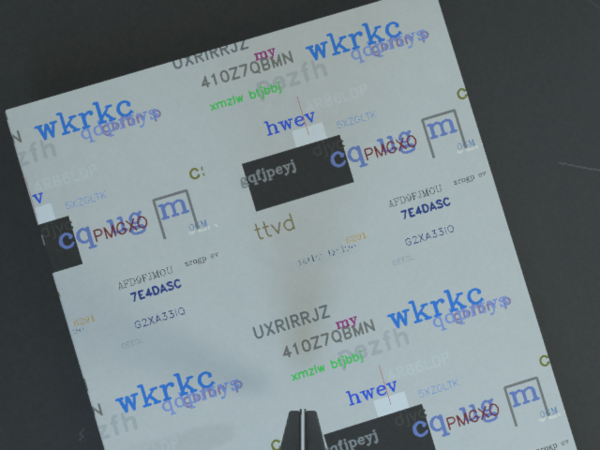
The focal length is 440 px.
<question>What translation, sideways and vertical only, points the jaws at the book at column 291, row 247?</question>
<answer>Aligning the claw with the book at column 291, row 247 in the tool frame takes 0.4 centimeters left and 5.6 centimeters up.</answer>
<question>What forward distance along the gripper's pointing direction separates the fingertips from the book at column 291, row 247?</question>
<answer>In the gripper's forward direction, the gap from the tips to the book at column 291, row 247 measures 1.5 centimeters.</answer>
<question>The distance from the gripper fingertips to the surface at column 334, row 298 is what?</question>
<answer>The surface at column 334, row 298 lies roughly 4.2 centimeters from the fingertips.</answer>
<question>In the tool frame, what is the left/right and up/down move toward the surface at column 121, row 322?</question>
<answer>Aiming the tool tip at the surface at column 121, row 322 without moving forward requires 6.6 centimeters left and 2.9 centimeters up.</answer>
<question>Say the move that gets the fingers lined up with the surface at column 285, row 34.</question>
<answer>The sideways and vertical offset from the gripper's axis to the surface at column 285, row 34 is 0.6 centimeters left and 13.5 centimeters up.</answer>
